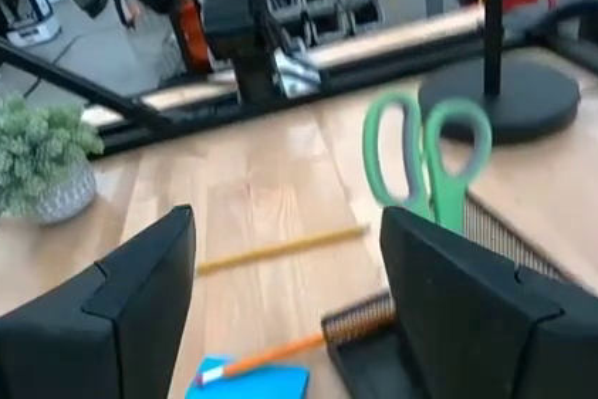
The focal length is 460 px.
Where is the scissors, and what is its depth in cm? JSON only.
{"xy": [438, 205], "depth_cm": 26.0}
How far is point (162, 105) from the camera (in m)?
0.736
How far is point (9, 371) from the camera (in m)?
0.036
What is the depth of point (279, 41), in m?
0.627
